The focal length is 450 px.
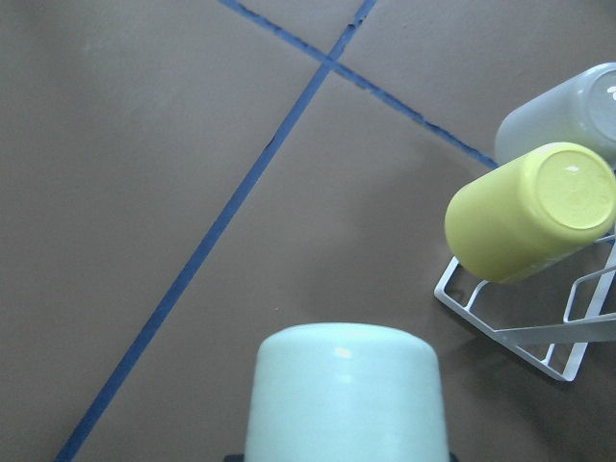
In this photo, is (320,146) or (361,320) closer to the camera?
(361,320)

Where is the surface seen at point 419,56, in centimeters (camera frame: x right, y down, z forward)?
(10.6, -16.9, 42.7)

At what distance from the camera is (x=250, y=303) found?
0.342 metres

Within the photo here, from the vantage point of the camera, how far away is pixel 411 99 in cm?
41.4

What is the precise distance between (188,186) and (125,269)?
0.260 feet

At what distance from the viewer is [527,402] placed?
14.07 inches

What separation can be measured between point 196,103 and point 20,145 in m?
0.138

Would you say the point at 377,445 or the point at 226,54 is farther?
the point at 226,54

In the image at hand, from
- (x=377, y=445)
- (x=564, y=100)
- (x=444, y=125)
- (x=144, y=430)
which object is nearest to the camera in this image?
(x=377, y=445)

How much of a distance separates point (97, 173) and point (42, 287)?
0.306 feet

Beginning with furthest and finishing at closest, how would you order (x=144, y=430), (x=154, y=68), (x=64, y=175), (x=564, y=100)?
(x=154, y=68), (x=64, y=175), (x=144, y=430), (x=564, y=100)

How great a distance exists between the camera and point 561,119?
0.265 metres

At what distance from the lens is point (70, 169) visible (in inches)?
13.59

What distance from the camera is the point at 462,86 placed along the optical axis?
0.427 m

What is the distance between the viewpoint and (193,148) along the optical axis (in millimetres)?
366

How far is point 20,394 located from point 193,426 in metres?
0.118

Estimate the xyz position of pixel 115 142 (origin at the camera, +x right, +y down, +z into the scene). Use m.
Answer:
(-0.154, -0.072, 0.357)

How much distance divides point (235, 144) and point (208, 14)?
0.128 metres

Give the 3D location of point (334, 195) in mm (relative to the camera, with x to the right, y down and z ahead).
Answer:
(22, -32, 376)

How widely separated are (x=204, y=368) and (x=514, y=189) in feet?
0.779

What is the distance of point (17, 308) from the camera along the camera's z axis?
1.030 ft

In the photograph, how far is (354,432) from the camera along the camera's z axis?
106mm

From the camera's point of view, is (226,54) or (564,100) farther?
(226,54)
